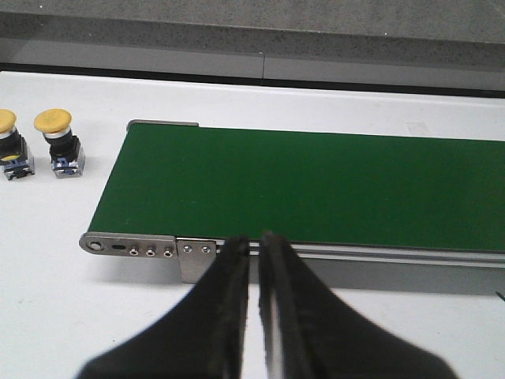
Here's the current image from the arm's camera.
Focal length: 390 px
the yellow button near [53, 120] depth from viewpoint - 42.0 cm
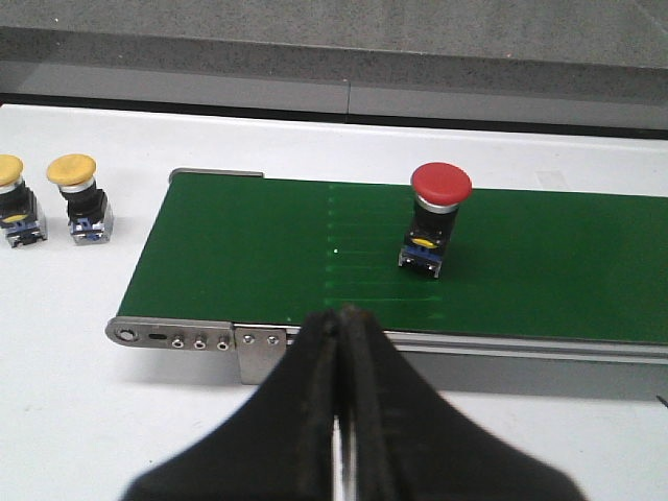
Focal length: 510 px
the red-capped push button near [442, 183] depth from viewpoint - 32.4 cm
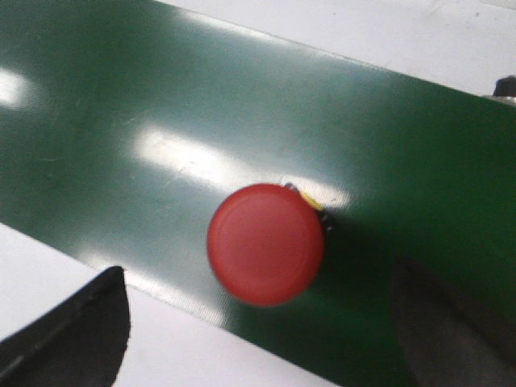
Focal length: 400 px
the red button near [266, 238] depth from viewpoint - 12.8 cm
